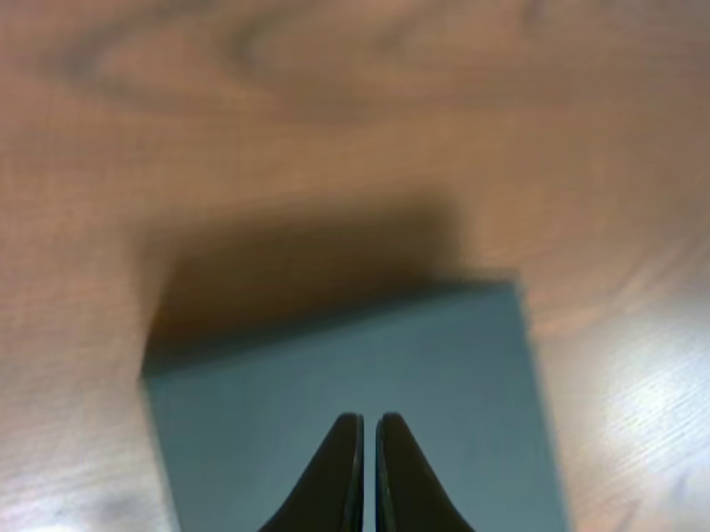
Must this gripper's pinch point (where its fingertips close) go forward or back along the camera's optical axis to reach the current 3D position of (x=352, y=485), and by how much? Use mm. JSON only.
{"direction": "back", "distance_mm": 24}

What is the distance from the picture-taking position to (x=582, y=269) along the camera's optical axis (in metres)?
0.402

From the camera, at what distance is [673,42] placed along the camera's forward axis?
44.5 centimetres

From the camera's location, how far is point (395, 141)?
1.103ft

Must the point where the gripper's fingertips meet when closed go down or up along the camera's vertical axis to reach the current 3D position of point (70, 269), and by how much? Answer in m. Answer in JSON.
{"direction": "up", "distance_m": 0.032}

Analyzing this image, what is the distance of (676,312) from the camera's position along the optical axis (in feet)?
1.468

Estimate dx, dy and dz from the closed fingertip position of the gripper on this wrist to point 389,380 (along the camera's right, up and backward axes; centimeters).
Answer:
(1.6, -2.3, -14.2)

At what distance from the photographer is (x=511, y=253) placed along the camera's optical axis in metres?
0.374

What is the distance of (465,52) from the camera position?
35.7cm

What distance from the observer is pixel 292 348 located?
221 millimetres

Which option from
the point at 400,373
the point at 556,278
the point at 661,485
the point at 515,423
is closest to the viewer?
the point at 400,373

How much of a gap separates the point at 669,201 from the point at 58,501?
0.527m

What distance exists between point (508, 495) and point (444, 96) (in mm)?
267

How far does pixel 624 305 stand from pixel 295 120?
0.327 m

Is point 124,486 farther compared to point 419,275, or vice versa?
point 419,275

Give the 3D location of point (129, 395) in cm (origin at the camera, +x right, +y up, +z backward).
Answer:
(-12.8, -7.4, -27.5)

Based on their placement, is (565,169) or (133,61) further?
(565,169)

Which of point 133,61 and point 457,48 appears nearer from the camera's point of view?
point 133,61

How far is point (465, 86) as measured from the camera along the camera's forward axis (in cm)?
35.7

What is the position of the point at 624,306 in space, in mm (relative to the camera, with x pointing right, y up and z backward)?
(241, -36, -421)

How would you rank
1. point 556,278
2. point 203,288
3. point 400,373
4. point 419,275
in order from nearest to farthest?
point 400,373
point 203,288
point 419,275
point 556,278

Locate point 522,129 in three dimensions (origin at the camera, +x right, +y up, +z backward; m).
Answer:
(0.133, 0.109, -0.377)

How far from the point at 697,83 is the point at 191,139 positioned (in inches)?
18.77

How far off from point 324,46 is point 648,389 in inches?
16.02

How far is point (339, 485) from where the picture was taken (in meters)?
0.065

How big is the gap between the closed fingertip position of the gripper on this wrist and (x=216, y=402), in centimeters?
13.1

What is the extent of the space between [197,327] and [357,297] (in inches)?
4.07
